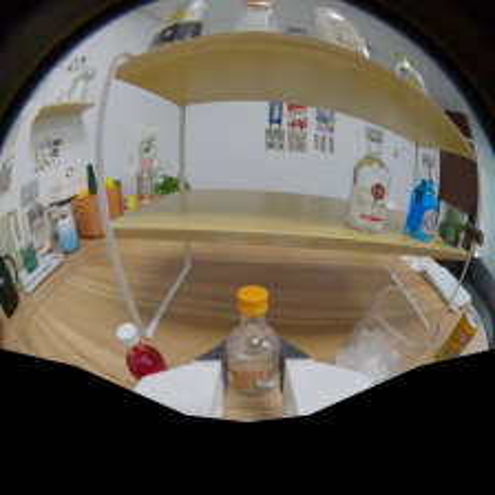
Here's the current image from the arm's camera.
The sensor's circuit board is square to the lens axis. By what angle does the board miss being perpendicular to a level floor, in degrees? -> around 26 deg
